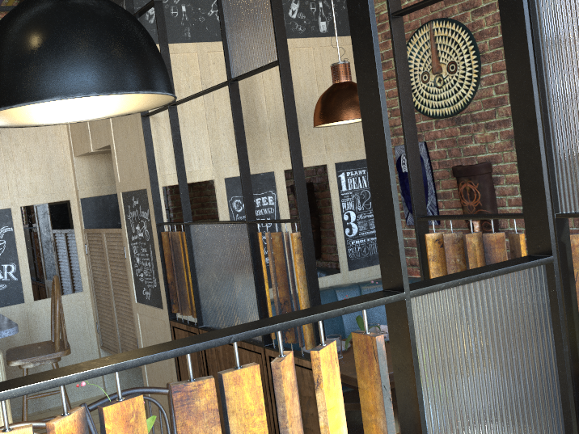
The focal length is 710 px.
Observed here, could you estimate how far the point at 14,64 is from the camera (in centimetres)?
156

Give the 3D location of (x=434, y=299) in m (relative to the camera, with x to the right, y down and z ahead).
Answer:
(0.23, 0.13, 1.16)

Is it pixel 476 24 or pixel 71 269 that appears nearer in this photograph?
pixel 476 24

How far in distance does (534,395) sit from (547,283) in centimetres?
19

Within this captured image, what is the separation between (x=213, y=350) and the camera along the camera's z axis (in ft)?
12.7

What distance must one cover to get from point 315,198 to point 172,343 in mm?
4050

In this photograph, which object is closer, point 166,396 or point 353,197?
point 166,396

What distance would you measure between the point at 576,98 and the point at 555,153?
0.51 feet

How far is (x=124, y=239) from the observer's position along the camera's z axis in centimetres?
486

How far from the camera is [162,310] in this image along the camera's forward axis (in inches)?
174

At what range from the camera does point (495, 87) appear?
4301 millimetres

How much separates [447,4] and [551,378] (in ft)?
11.8

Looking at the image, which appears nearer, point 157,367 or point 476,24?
point 476,24

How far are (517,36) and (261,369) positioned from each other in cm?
246

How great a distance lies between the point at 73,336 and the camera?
18.7 feet

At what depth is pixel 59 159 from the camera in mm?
5658

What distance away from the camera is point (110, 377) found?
578 cm

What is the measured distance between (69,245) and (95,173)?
627 millimetres

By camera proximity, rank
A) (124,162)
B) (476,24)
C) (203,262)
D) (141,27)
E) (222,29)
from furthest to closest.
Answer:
(124,162)
(476,24)
(203,262)
(222,29)
(141,27)

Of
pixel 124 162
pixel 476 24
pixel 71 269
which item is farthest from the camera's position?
pixel 71 269

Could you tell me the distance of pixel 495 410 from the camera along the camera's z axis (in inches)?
48.4

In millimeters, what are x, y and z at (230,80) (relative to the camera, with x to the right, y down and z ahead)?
(-277, -632, 3283)

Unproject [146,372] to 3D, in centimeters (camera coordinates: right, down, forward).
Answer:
(-98, 108, 487)
